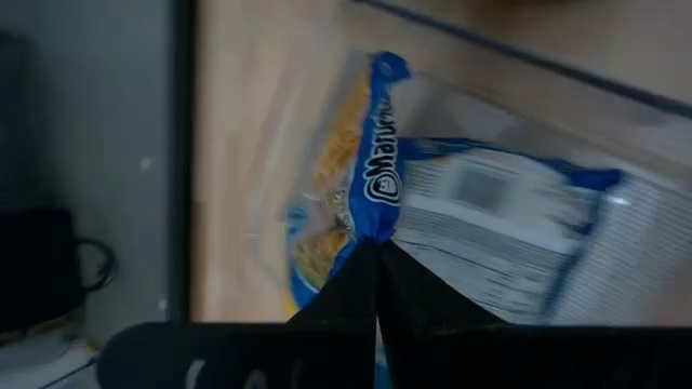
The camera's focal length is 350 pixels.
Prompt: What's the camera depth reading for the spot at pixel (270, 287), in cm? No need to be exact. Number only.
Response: 33

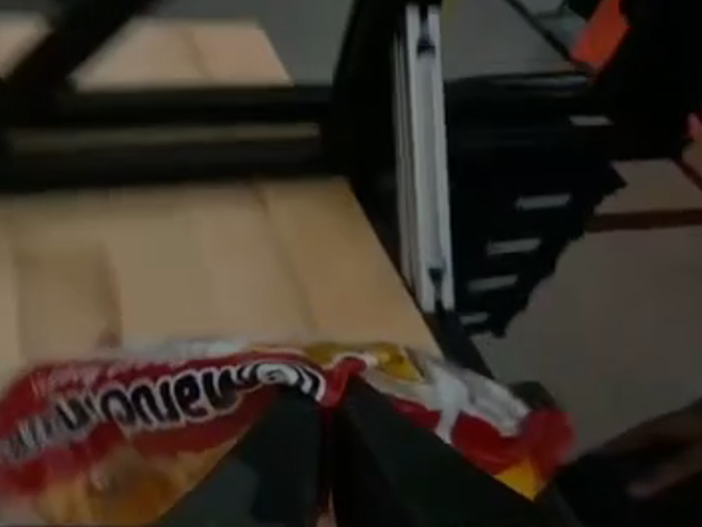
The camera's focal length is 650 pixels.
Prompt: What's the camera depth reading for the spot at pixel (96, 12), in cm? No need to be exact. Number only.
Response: 26

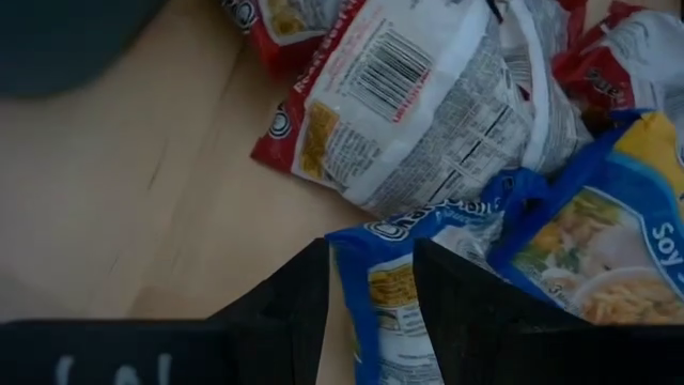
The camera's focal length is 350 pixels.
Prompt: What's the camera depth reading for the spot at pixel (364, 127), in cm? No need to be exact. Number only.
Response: 14

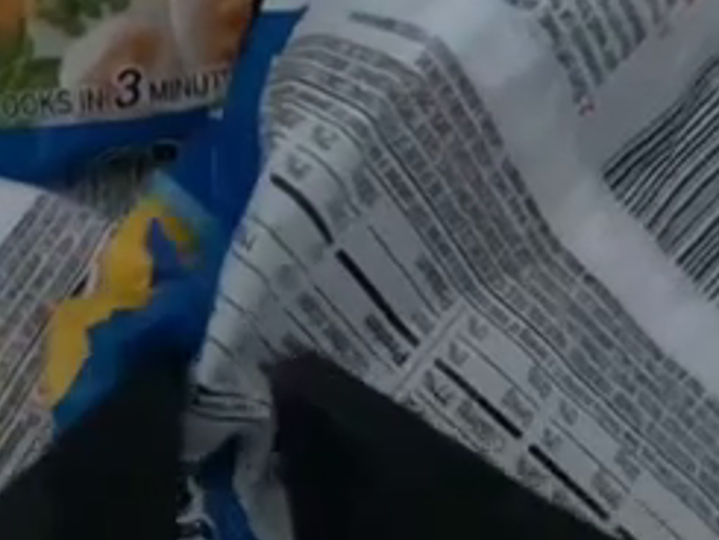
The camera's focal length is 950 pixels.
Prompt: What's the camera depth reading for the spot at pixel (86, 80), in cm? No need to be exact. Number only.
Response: 13

